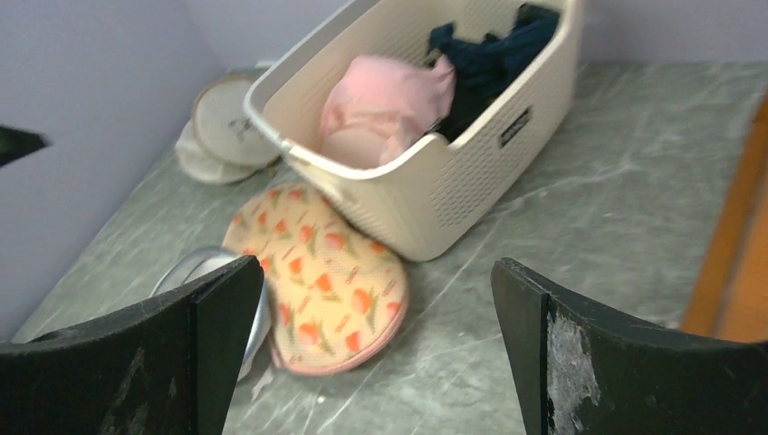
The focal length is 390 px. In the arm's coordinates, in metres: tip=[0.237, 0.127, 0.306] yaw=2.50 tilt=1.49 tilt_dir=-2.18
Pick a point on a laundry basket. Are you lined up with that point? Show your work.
Laundry basket: pixel (414, 201)
Where the gripper would land, going straight down: (478, 404)
Error right in the picture ≈ -0.026 m
Error up in the picture ≈ 0.159 m
Picture right, in the arm's axes = (cos(yaw), sin(yaw)) = (cos(2.50), sin(2.50)) = (-0.801, 0.598)
Picture up, in the arm's axes = (-sin(yaw), cos(yaw)) = (-0.598, -0.801)
Move = error right × picture right + error up × picture up = -0.026 × (-0.801, 0.598) + 0.159 × (-0.598, -0.801) = (-0.074, -0.143) m
Target = tip + move = (0.237, 0.127) + (-0.074, -0.143) = (0.163, -0.016) m
Distance to move = √((-0.074)² + (-0.143)²) = 0.161 m
Lined up (within 0.02 m)? 0.161 ≥ 0.02, so no
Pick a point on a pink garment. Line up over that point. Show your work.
Pink garment: pixel (390, 99)
Where the gripper would land, going straight down: (478, 404)
Error right in the picture ≈ -0.054 m
Error up in the picture ≈ 0.329 m
Picture right, in the arm's axes = (cos(yaw), sin(yaw)) = (cos(2.50), sin(2.50)) = (-0.801, 0.598)
Picture up, in the arm's axes = (-sin(yaw), cos(yaw)) = (-0.598, -0.801)
Move = error right × picture right + error up × picture up = -0.054 × (-0.801, 0.598) + 0.329 × (-0.598, -0.801) = (-0.153, -0.296) m
Target = tip + move = (0.237, 0.127) + (-0.153, -0.296) = (0.084, -0.169) m
Distance to move = √((-0.153)² + (-0.296)²) = 0.333 m
Lined up before moving (within 0.02 m)? 0.333 ≥ 0.02, so no
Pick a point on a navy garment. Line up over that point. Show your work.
Navy garment: pixel (489, 62)
Where the gripper would land, going straight down: (478, 404)
Error right in the picture ≈ 0.073 m
Error up in the picture ≈ 0.379 m
Picture right, in the arm's axes = (cos(yaw), sin(yaw)) = (cos(2.50), sin(2.50)) = (-0.801, 0.598)
Picture up, in the arm's axes = (-sin(yaw), cos(yaw)) = (-0.598, -0.801)
Move = error right × picture right + error up × picture up = 0.073 × (-0.801, 0.598) + 0.379 × (-0.598, -0.801) = (-0.285, -0.260) m
Target = tip + move = (0.237, 0.127) + (-0.285, -0.260) = (-0.048, -0.133) m
Distance to move = √((-0.285)² + (-0.260)²) = 0.386 m
Lined up before moving (within 0.02 m)? 0.386 ≥ 0.02, so no
